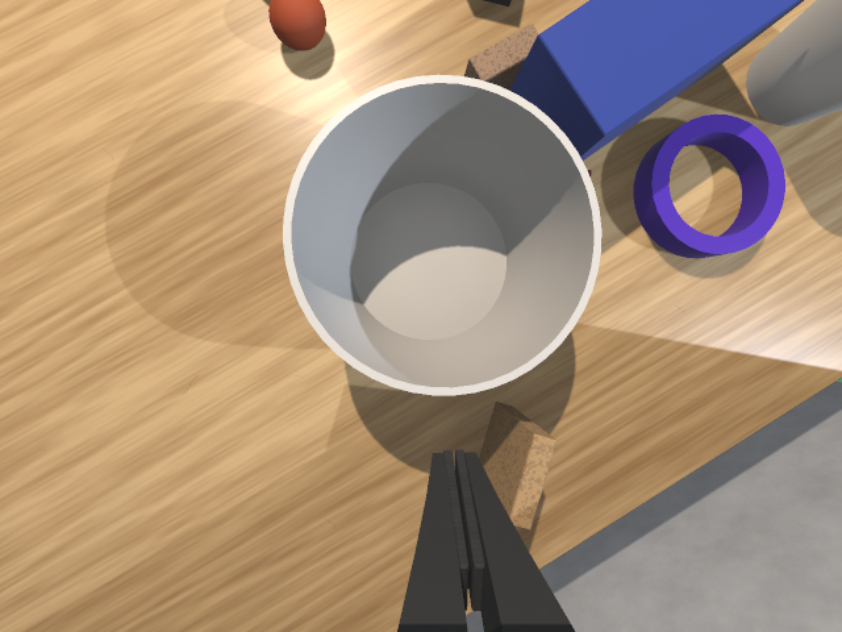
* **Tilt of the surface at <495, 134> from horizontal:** 83 deg
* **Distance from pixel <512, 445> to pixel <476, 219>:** 162 mm
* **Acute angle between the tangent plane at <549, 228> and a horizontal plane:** 80 deg
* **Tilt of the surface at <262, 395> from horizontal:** 0 deg
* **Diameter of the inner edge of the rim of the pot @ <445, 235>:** 152 mm
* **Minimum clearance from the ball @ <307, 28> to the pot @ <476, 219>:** 101 mm
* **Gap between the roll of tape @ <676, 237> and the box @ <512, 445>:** 169 mm
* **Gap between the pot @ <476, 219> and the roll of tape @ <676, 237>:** 96 mm
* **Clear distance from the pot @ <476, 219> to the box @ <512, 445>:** 37 mm
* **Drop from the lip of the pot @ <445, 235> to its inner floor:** 102 mm
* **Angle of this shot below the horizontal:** 86 deg
